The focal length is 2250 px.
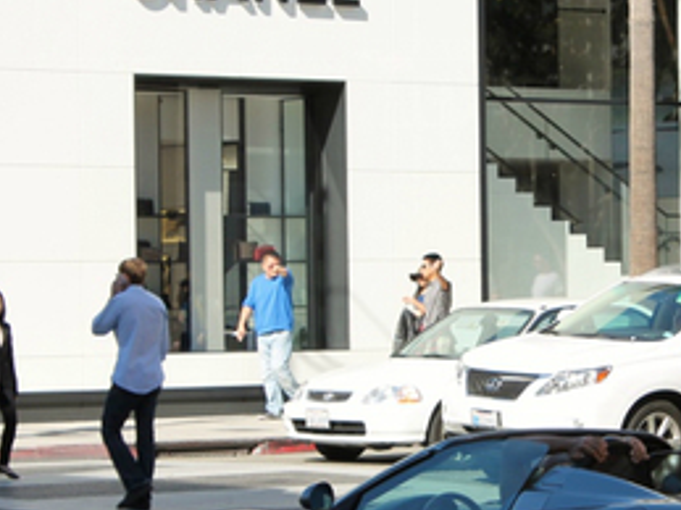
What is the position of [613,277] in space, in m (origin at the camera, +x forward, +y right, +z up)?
(30.69, 3.75, -0.30)

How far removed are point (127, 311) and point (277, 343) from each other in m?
9.20

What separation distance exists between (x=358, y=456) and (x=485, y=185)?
8.10 metres

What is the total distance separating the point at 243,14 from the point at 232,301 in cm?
356

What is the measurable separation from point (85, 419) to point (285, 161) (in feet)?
14.3

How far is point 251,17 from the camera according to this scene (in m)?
27.8

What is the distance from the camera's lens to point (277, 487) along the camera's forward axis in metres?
18.5

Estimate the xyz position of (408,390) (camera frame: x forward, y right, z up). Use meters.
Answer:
(20.57, 0.62, -1.24)

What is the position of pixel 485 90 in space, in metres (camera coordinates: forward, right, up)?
(29.23, 1.88, 2.14)

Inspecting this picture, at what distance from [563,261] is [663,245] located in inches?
69.3

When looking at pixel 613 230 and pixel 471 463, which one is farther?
pixel 613 230

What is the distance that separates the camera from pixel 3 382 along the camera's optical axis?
1977 centimetres

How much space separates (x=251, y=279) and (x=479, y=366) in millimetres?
9658

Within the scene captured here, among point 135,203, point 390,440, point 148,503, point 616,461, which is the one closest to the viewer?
point 616,461

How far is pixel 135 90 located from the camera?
27.4 meters

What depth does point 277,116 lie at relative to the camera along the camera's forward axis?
94.2ft

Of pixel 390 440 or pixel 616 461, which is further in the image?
pixel 390 440

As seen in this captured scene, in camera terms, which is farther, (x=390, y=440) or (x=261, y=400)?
(x=261, y=400)

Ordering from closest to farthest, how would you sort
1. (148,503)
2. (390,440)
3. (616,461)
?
(616,461) < (148,503) < (390,440)

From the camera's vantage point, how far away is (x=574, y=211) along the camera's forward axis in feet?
99.4

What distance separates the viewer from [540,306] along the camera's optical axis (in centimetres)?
2180

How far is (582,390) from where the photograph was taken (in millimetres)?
18238

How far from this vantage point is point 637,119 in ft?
89.2
